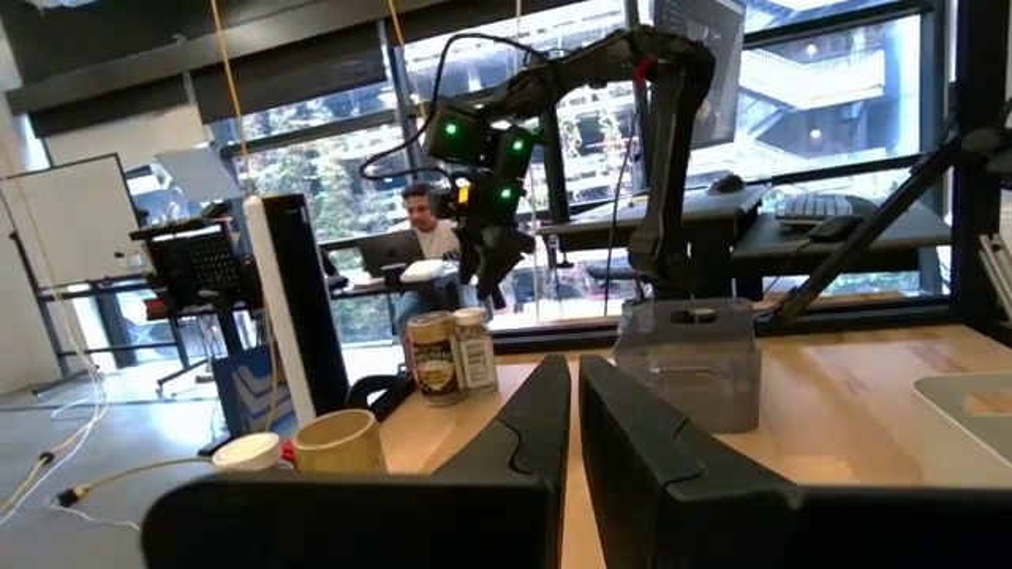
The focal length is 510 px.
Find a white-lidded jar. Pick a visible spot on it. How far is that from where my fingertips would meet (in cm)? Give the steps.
Where the fingertips would meet: at (558, 379), depth ≈ 11.0 cm
White-lidded jar: at (468, 316), depth ≈ 64.8 cm
Forward = object depth − fingertip depth = 64.8 − 11.0 = 53.8 cm
Right of the fingertips ≈ -6.3 cm
Down from the fingertips ≈ 1.5 cm
Total distance = √(forward² + right² + down²) = √(53.8² + (-6.3)² + 1.5²) = 54.2 cm
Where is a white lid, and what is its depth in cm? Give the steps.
Position in the image: (250, 452)
Edges: (215, 452), (280, 452)
Size in the image = 280 − 215 = 65 px
Physical size ≈ 4.5 cm
Depth = focal length × physical size / size in the image = 510 × 4.5 / 65 = 35.3 cm
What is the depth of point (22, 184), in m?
3.489
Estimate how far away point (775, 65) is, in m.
3.087
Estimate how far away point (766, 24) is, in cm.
304.8
